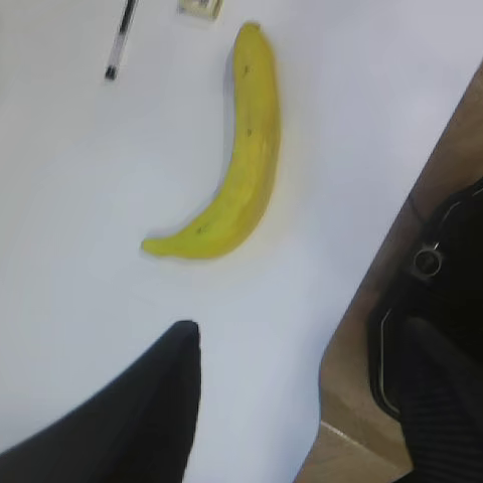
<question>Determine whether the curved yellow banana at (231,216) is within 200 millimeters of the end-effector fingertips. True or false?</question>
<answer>False</answer>
